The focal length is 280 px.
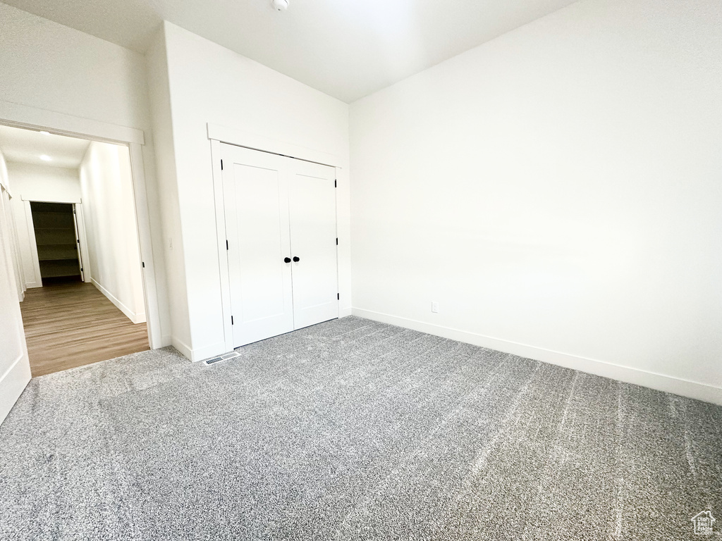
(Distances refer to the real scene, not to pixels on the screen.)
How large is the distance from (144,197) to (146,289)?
944 millimetres

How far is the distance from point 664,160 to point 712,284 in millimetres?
920

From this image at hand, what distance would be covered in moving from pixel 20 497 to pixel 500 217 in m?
3.62

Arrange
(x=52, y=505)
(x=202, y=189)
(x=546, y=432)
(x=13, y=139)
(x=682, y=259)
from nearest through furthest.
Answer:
(x=52, y=505) → (x=546, y=432) → (x=682, y=259) → (x=202, y=189) → (x=13, y=139)

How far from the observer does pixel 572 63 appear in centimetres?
227

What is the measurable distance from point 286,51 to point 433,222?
89.8 inches

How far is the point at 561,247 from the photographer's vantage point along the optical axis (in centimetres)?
246

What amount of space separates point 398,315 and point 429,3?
10.1 ft

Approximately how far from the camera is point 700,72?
6.10 feet

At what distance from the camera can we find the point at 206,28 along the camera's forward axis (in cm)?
244

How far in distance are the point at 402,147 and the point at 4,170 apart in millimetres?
7023

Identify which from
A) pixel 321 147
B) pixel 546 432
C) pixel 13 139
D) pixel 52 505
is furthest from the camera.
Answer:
pixel 13 139

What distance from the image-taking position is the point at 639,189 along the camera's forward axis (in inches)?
83.0

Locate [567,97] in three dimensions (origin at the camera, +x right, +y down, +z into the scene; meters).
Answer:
(1.70, -1.43, 2.32)

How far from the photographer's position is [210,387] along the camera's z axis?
2250 mm

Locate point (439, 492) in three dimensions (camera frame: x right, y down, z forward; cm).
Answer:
(36, 102, 130)

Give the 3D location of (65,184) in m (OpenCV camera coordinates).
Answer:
(-6.92, -2.03, 6.61)

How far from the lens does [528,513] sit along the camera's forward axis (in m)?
1.20

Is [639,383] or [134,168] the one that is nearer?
[639,383]

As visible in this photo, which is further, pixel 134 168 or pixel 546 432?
pixel 134 168

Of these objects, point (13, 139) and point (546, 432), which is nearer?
point (546, 432)

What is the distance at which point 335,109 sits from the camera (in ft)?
12.4

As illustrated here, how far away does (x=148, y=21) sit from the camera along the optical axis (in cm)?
233
